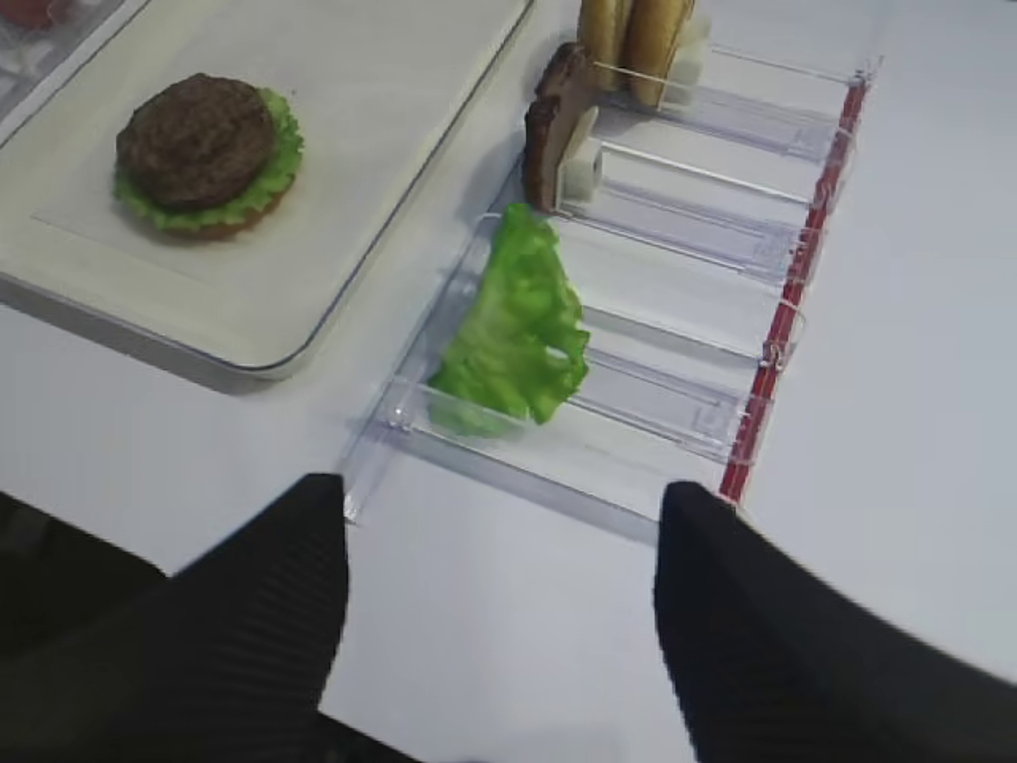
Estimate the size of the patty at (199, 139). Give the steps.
Real size ≈ 8.9 cm
Endpoints: (146, 193), (252, 88)
Apparent size = √((252 - 146)² + (193 - 88)²) = 149 px
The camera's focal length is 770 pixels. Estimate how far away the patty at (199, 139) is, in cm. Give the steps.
Depth = focal length · real size / apparent size = 770 · 8.9 / 149 = 46.0 cm
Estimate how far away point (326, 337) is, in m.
0.43
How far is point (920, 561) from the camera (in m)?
0.36
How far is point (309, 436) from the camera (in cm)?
39.8
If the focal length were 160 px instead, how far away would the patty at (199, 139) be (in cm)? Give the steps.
Depth = focal length · real size / apparent size = 160 · 8.9 / 149 = 9.6 cm
